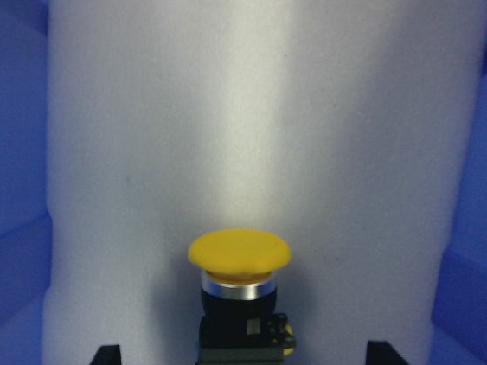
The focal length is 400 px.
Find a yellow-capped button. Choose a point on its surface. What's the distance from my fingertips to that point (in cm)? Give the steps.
Where the fingertips would meet: pixel (241, 352), depth: about 16.0 cm
Yellow-capped button: pixel (236, 255), depth: about 16.0 cm
Forward = object depth - fingertip depth = 16.0 - 16.0 = 0.0 cm
Right of the fingertips: about -0.2 cm
Down from the fingertips: about -3.9 cm
Straight-line distance = sqrt(forward^2 + right^2 + down^2) = sqrt(0.0^2 + (-0.2)^2 + (-3.9)^2) = 3.9 cm
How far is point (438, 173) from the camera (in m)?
0.18
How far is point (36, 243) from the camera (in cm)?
16.8
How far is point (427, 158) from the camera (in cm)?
17.5
